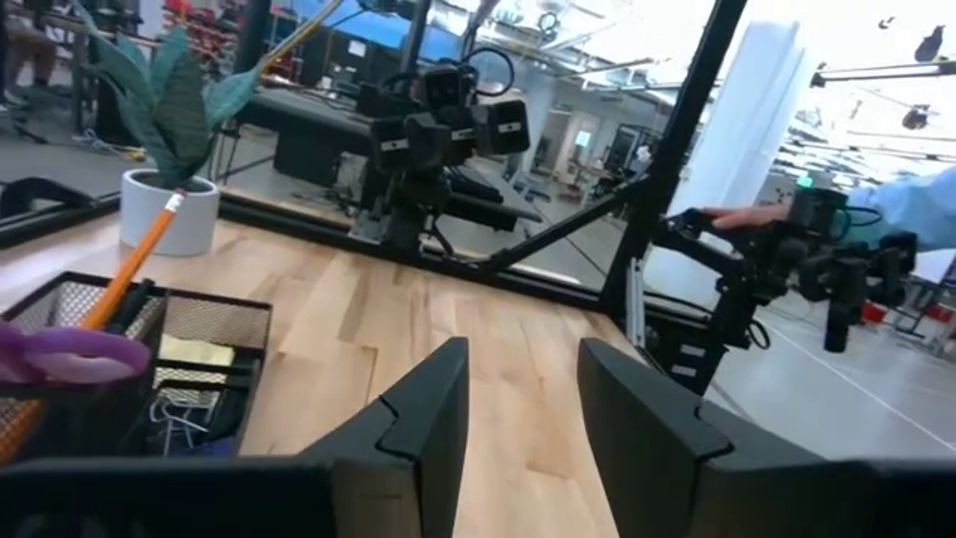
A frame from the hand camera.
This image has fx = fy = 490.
side-to-side offset of the organizer at pixel (178, 359) from fingertips
Answer in centimeters.
Answer:
My estimate is 24.3 cm to the left.
Would moving the gripper 33 cm in its pointing direction leave it still before the organizer at pixel (178, 359)? Write 1 for yes and 0 for no.
Answer:
0
